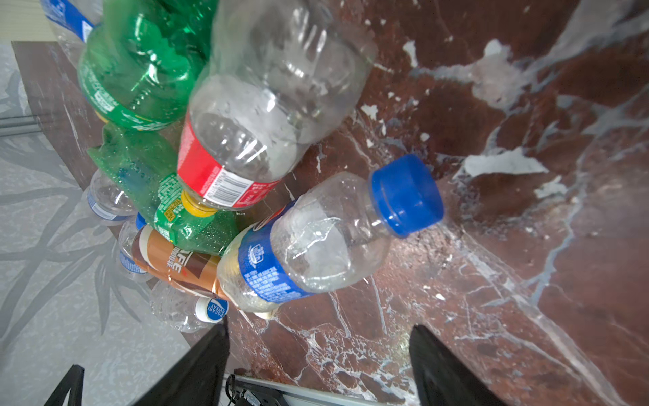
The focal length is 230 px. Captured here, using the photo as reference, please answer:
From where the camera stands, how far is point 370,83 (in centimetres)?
11.2

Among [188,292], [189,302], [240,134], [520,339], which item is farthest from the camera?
[189,302]

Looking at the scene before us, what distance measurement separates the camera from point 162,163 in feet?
0.63

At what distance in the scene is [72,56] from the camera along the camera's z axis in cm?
20.5

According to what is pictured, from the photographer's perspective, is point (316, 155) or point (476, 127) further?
point (316, 155)

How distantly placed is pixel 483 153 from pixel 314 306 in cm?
17.3

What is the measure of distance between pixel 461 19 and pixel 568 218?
0.09 meters

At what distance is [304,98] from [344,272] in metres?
0.07

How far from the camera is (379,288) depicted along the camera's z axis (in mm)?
160

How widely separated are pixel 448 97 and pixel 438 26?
2.5 centimetres

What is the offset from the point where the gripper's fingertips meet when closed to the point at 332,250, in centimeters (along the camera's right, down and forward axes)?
(0.8, -3.1, 1.0)

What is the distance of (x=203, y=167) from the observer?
0.11 m

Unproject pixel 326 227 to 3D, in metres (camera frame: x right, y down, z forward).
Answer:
(0.004, 0.010, 0.104)

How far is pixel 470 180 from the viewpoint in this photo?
0.345ft

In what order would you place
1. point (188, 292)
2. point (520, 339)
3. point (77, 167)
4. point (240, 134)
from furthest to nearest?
1. point (77, 167)
2. point (188, 292)
3. point (520, 339)
4. point (240, 134)

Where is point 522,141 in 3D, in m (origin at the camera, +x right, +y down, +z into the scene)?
(0.082, -0.024, 0.091)

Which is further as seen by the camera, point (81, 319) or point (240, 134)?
point (81, 319)

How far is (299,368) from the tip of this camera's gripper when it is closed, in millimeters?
228

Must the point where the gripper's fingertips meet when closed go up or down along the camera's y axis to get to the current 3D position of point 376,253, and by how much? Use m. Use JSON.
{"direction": "up", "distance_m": 0.029}

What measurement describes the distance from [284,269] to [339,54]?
0.302 feet

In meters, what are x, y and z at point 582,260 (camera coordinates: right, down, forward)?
(0.110, 0.021, 0.094)

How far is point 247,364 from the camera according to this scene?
1.242 ft

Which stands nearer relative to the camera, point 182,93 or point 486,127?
point 486,127

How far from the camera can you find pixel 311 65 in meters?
0.08

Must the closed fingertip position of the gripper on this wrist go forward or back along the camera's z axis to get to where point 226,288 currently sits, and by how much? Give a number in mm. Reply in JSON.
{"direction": "forward", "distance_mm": 68}

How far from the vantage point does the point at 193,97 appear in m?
0.10

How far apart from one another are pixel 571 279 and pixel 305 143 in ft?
0.42
